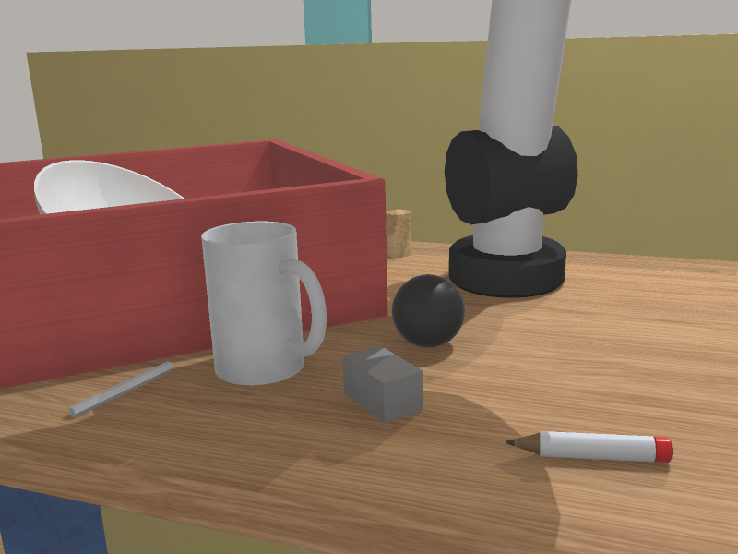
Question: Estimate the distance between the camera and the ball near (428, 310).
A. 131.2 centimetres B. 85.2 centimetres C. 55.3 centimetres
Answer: C

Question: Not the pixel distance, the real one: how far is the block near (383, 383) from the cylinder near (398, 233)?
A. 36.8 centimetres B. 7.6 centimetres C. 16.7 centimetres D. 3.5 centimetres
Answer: A

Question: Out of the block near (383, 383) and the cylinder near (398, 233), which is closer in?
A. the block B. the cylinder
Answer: A

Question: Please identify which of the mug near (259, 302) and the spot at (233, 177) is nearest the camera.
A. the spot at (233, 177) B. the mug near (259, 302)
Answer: B

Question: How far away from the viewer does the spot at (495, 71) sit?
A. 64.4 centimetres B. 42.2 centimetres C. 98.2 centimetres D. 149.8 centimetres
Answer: A

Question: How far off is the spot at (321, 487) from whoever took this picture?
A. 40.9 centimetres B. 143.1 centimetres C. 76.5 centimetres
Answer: A

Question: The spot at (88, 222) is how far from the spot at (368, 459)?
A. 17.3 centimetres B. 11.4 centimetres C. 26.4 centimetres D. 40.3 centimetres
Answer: C

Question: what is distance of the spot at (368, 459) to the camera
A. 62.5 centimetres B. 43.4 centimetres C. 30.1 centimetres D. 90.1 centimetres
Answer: B

